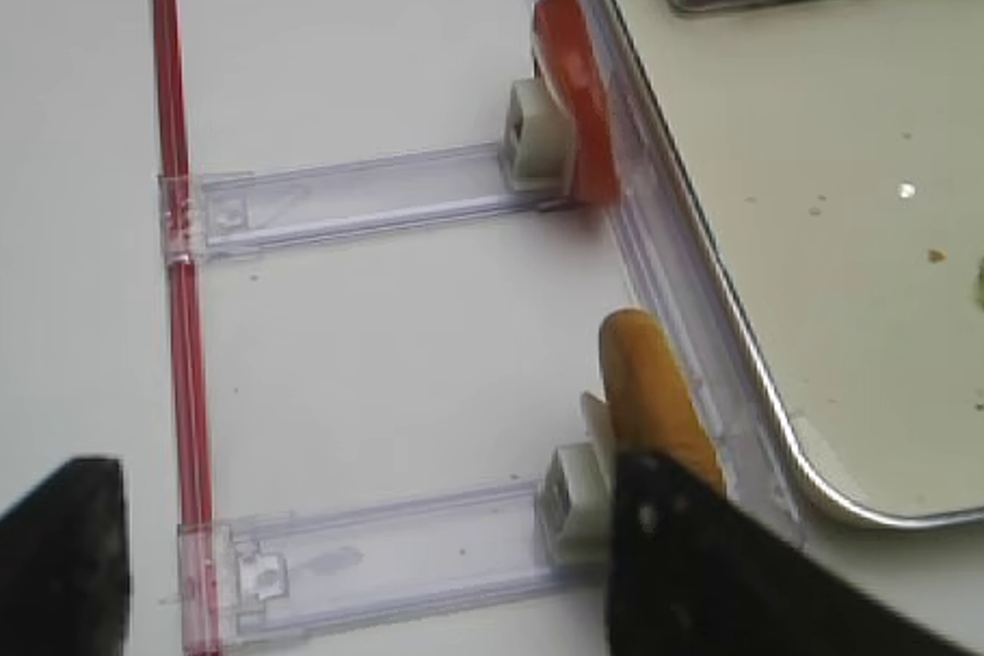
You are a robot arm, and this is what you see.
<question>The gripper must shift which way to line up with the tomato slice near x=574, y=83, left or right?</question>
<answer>right</answer>
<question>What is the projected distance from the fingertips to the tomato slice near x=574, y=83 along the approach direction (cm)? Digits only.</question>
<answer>25.4</answer>
